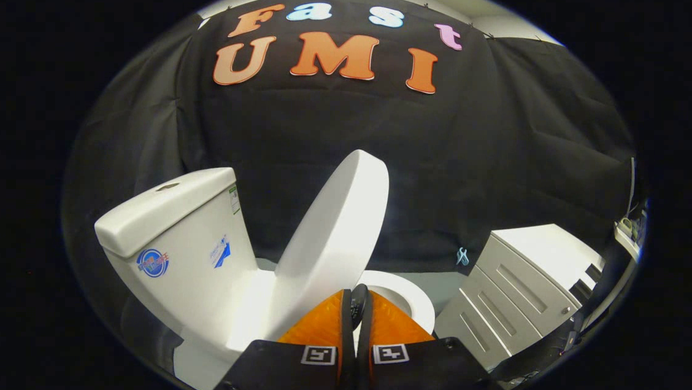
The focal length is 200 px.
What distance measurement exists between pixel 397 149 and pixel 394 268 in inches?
32.70

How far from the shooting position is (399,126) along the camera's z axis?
0.92 m

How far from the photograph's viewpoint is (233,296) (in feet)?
1.15

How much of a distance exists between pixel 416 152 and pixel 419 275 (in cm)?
82.2

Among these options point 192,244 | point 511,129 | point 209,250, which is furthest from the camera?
point 511,129

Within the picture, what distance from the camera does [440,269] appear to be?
4.350 feet

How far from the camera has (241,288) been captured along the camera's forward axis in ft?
1.31

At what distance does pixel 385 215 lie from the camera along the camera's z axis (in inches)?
43.04

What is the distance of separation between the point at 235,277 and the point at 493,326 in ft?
2.36

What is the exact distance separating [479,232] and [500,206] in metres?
0.28

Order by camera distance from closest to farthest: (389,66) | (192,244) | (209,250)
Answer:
(192,244) → (209,250) → (389,66)

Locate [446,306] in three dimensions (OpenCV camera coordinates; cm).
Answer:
(39.0, 49.1, 59.3)

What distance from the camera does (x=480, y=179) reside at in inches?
41.31

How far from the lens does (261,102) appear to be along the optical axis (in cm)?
81.0

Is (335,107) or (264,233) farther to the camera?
(264,233)

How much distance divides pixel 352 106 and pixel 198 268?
91.1 centimetres

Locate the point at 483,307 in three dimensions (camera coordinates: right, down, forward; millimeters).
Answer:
(417, 379, 405)

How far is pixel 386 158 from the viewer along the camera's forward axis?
0.97m

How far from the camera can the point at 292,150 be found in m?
0.92

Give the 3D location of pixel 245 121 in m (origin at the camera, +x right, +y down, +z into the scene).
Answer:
(-0.493, -0.422, 0.843)

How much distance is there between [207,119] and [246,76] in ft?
1.07

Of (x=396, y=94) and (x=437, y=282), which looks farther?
(x=437, y=282)

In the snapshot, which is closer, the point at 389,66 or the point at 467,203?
the point at 389,66
